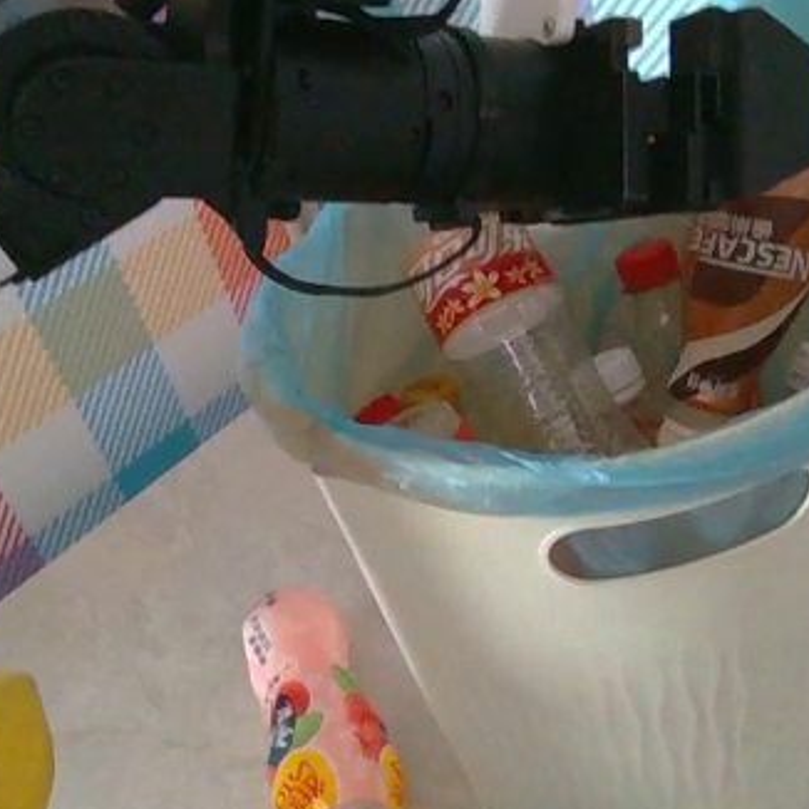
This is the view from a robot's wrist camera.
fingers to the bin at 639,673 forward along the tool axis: 0.19 metres
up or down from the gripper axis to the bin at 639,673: down
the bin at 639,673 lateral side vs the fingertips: right
